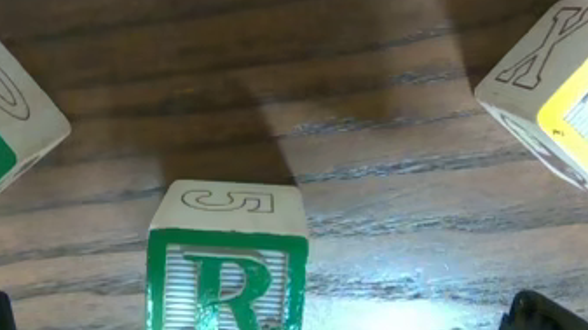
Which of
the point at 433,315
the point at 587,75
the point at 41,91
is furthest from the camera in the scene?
the point at 433,315

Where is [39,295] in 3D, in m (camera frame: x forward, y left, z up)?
(0.137, 0.063, -0.032)

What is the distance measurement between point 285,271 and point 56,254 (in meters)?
0.063

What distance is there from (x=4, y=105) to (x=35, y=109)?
0.011 meters

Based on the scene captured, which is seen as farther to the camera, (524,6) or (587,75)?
(524,6)

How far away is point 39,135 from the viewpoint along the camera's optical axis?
0.110 meters

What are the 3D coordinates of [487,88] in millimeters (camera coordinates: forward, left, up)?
(125, -42, 17)

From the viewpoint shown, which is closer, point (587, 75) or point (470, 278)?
point (587, 75)

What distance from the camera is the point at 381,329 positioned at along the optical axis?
5.73 inches

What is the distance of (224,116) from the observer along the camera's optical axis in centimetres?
12.9

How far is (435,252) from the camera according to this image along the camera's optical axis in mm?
141

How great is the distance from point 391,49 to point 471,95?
0.021m

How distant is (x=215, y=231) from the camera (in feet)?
0.339

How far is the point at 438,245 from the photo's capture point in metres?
0.141

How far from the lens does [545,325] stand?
0.086 metres

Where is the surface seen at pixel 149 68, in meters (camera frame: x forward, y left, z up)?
(0.125, 0.033, 0.022)

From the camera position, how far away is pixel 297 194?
0.422 feet

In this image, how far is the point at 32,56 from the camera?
0.402ft

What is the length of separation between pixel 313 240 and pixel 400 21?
55mm

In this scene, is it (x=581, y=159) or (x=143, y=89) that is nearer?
(x=581, y=159)

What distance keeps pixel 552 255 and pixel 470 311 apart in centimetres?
2.4

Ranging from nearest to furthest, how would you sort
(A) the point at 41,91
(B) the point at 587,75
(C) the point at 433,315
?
(B) the point at 587,75, (A) the point at 41,91, (C) the point at 433,315
